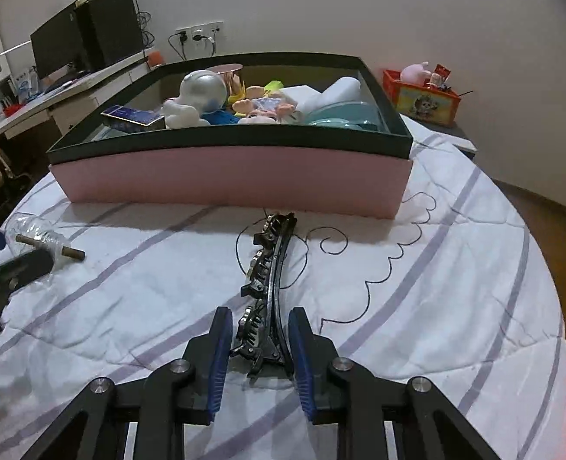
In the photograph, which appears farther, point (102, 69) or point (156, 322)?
point (102, 69)

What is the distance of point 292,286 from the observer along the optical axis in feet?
0.432

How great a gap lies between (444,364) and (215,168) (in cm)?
16.4

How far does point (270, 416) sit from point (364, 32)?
1301mm

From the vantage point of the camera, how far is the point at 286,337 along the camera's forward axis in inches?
4.42

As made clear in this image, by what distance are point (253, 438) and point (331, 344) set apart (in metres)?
0.051

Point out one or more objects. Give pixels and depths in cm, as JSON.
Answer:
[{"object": "red toy box", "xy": [422, 96], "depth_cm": 88.4}, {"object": "brown cigar", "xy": [73, 253], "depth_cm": 14.2}]

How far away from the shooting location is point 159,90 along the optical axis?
31.3cm

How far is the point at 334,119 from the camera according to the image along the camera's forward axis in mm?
155

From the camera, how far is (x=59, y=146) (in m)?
0.166

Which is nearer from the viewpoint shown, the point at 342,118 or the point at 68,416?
the point at 68,416

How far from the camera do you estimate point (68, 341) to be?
0.105 metres

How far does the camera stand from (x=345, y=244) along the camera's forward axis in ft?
0.490

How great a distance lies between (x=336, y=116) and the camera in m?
0.158

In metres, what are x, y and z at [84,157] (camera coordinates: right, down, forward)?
(-0.146, -0.057, 0.154)

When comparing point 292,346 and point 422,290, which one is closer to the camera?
point 292,346

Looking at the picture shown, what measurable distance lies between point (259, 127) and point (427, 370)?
145 millimetres

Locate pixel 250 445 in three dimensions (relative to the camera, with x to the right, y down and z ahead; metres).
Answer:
(-0.011, 0.086, 0.081)
